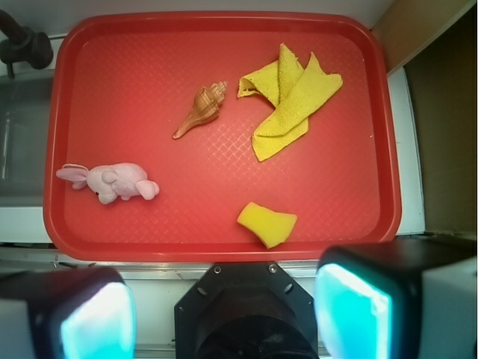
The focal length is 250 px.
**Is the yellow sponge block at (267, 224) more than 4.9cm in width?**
no

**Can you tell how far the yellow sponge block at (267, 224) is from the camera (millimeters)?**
256mm

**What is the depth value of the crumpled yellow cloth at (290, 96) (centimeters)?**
27.5cm

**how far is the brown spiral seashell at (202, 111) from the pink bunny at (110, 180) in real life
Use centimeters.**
12.1cm

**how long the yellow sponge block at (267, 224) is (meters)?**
0.056m

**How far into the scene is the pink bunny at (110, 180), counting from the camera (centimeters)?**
24.6cm

